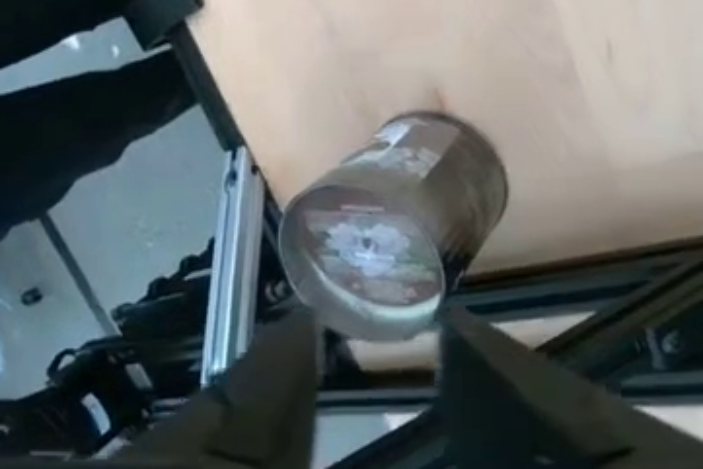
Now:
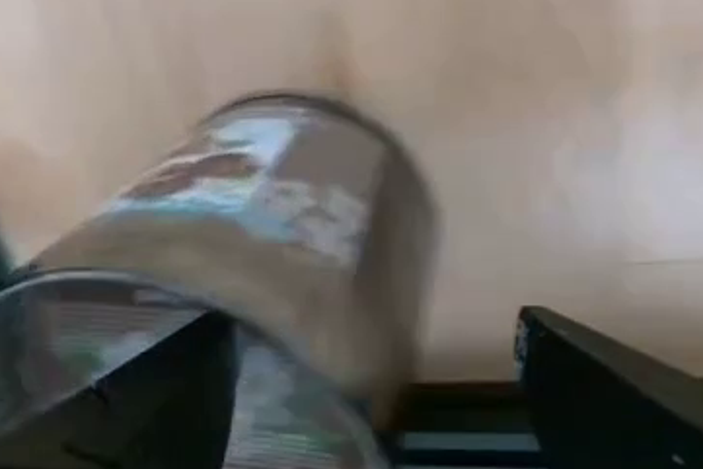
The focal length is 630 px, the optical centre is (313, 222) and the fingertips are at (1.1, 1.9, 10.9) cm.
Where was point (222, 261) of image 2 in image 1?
[369, 176]
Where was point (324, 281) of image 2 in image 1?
[409, 181]
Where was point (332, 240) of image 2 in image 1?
[416, 167]
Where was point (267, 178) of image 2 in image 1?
[392, 147]
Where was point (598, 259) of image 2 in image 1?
[598, 173]
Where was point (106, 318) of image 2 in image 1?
[328, 217]
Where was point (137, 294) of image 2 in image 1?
[341, 204]
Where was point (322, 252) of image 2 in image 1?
[410, 171]
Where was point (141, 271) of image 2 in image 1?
[342, 180]
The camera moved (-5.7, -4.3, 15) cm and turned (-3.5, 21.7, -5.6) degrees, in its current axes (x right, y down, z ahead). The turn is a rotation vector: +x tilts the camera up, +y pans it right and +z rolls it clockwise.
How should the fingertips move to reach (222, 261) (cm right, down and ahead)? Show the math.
Match in image 1: (369, 176)
Lens distortion: small
With the camera's turn undone = (369, 176) rotated by (3.5, -21.7, 5.6) degrees = (131, 128)
Shift in y = 128 - 261 = -133 px
Pixels from centre = 128 - 222 = -94 px
Depth = (focal length * move down - pixels from centre * move ahead) / shift = (630 * (-4.3) - (-94) * 15) / (-133) = (-2709 - (-1410)) / (-133) = -1299 / (-133) = 9.8 cm
Right of the camera = (x - centre x) * depth / focal length = (222 - 313) * 9.8 / 630 = -1.4 cm
Down from the camera = (y - centre y) * depth / focal length = (261 - 222) * 9.8 / 630 = 0.6 cm
Offset = (right, down, depth) - fingertips = (-1.4, 0.6, 9.8) - (1.1, 1.9, 10.9) = (-2.5, -1.3, -1.1) cm
Between the fingers? maybe
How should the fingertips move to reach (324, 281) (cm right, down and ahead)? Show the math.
Match in image 1: (409, 181)
Lens distortion: small
With the camera's turn undone = (409, 181) rotated by (3.5, -21.7, 5.6) degrees = (173, 139)
Shift in x = 173 - 324 = -151 px
Pixels from centre = 173 - 313 = -140 px
Depth = (focal length * move right - pixels from centre * move ahead) / shift = (630 * (-5.7) - (-140) * 15) / (-151) = (-3591 - (-2100)) / (-151) = -1491 / (-151) = 9.9 cm
Right of the camera = (x - centre x) * depth / focal length = (324 - 313) * 9.9 / 630 = 0.2 cm
Down from the camera = (y - centre y) * depth / focal length = (281 - 222) * 9.9 / 630 = 0.9 cm
Offset = (right, down, depth) - fingertips = (0.2, 0.9, 9.9) - (1.1, 1.9, 10.9) = (-0.9, -1.0, -1.0) cm
Between the fingers? maybe
